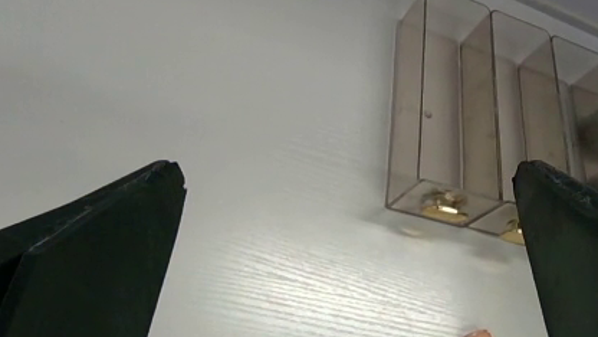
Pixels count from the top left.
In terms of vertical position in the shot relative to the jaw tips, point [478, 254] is further down.
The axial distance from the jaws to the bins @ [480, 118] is 25.8 cm.
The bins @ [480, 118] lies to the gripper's right.
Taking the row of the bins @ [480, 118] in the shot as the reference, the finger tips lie below it.
